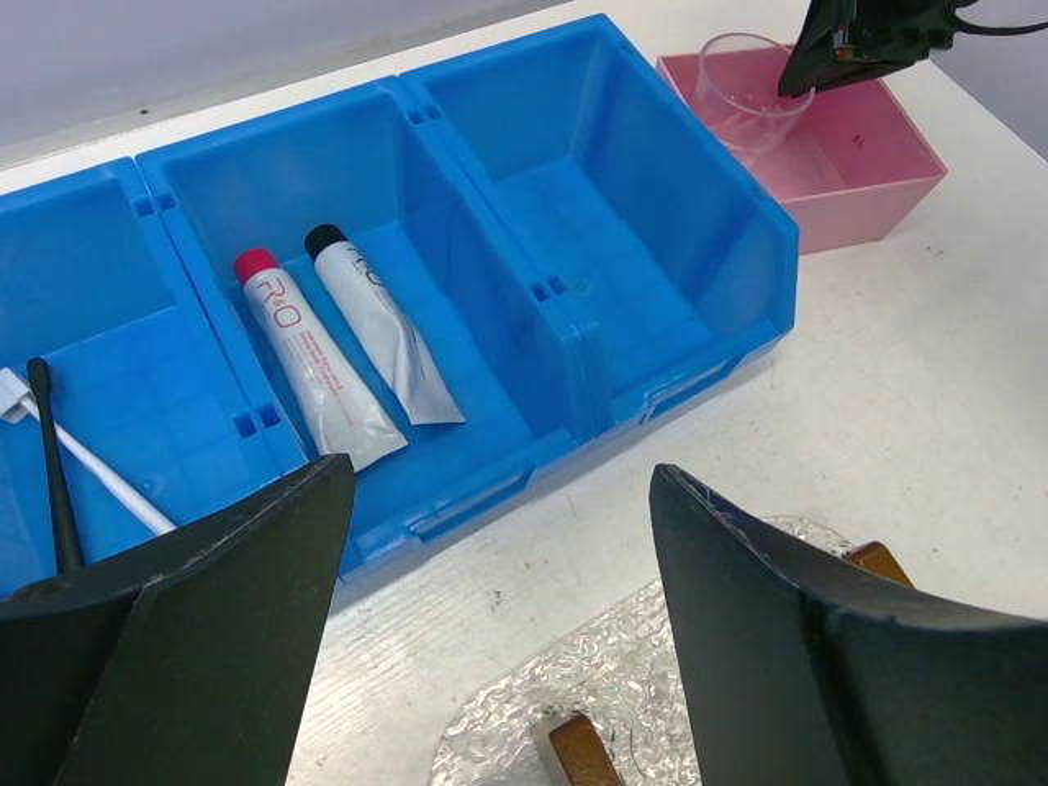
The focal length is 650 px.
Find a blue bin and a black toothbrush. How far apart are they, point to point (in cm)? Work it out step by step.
Blue bin: pixel (657, 241), depth ≈ 46.2 cm
Black toothbrush: pixel (63, 523), depth ≈ 33.8 cm
Difference across the image ≈ 38.5 cm
Depth difference = 46.2 - 33.8 = 12.4 cm
Distance = sqrt(difference across the image^2 + depth difference^2) = sqrt(38.5^2 + 12.4^2) = 40.4 cm
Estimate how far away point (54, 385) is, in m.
0.381
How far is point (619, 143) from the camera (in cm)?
45.0
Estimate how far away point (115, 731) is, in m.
0.066
